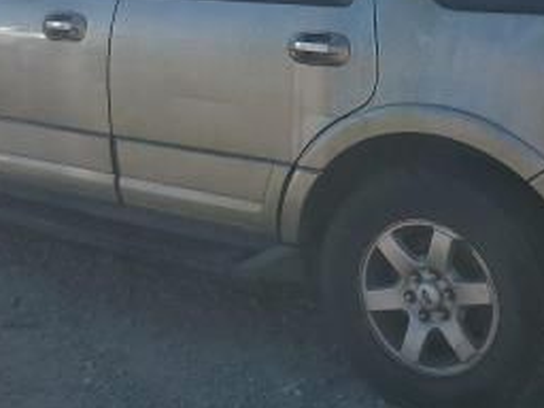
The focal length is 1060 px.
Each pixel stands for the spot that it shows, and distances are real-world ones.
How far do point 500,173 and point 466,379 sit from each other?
0.67 meters

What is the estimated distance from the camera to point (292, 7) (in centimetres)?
355

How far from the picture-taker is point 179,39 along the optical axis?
3.81m

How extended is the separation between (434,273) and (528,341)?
36cm

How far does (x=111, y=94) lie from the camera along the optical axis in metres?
4.04

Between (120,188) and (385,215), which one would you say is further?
(120,188)

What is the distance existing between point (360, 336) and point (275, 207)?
0.54 m

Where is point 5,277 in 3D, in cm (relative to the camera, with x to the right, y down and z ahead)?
(-116, 31, 479)

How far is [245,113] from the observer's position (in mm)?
3687

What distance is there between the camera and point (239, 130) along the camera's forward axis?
3.73 meters

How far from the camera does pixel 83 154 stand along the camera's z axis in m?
4.23

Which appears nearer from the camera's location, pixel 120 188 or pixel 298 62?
pixel 298 62

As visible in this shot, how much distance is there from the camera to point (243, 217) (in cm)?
386

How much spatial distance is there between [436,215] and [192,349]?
4.06 ft

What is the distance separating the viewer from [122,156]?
410 centimetres

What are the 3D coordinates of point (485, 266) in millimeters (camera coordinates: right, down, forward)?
(660, 193, 3257)

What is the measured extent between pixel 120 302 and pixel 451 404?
5.35 ft

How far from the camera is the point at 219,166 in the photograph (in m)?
3.83

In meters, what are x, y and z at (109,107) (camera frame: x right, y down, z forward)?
(-0.62, -0.37, 4.07)

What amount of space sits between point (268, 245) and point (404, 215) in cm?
63
